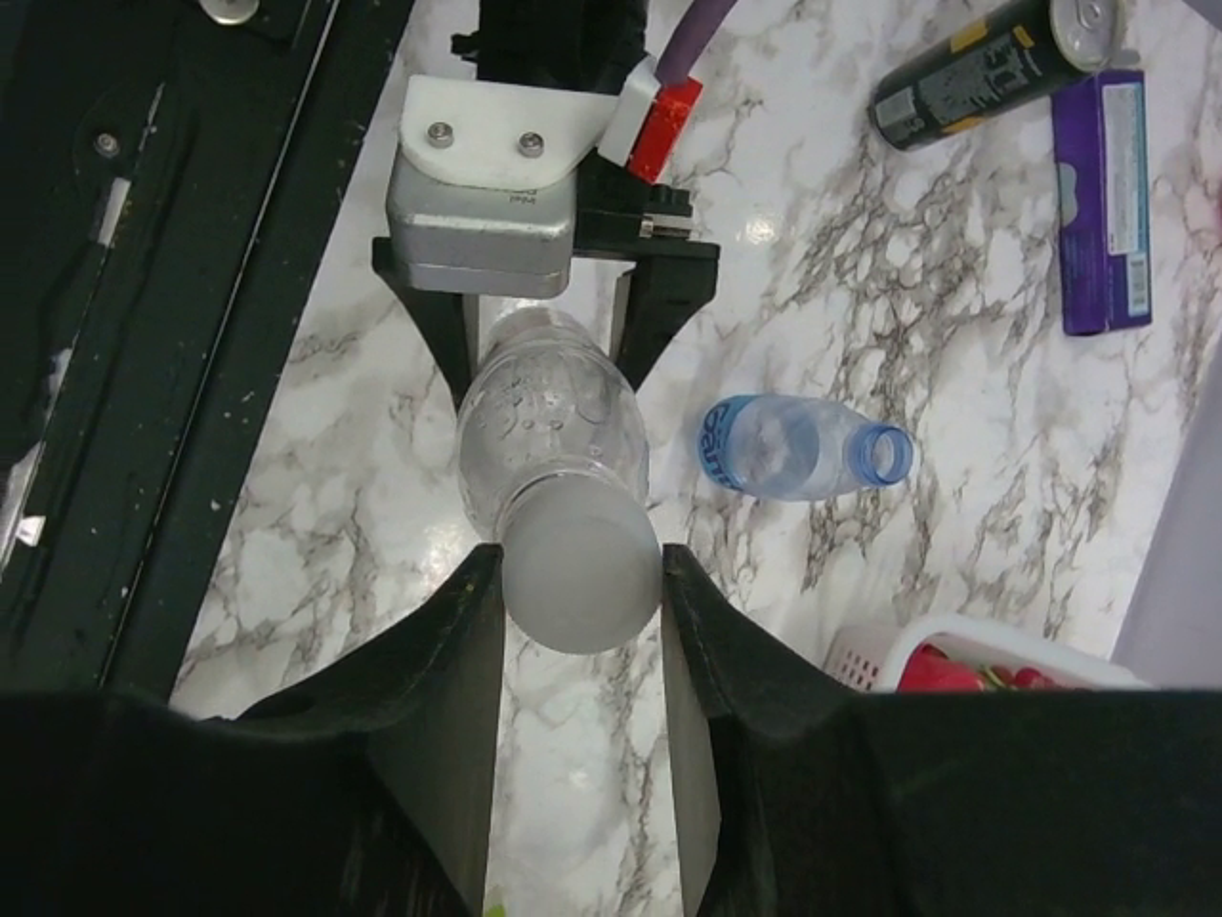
What gripper opening do I need for the blue-labelled bottle located at (770, 447)? Report lengths in m.
Approximately 0.055 meters
Determine whether the white cap located at (583, 554) or the blue-labelled bottle located at (770, 447) is closer to the camera.
The white cap
What's the distance from my viewpoint to the white fruit basket located at (867, 658)? Report lengths in m.
Approximately 0.495 meters
